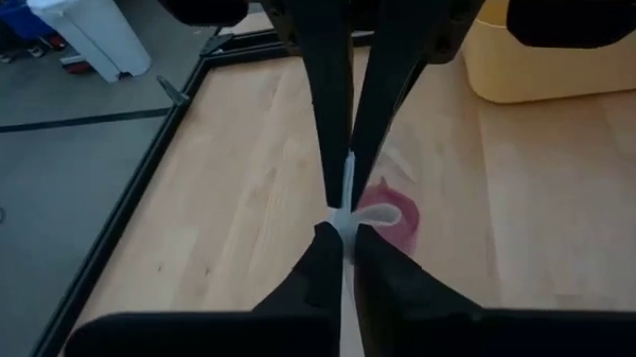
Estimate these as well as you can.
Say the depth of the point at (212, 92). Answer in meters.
0.63 meters
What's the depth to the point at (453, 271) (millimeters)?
338 millimeters
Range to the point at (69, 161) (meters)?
1.98 meters
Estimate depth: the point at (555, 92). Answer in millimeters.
410 millimeters
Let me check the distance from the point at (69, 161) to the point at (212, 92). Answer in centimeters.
185 centimeters
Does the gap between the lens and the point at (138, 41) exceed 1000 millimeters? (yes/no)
yes
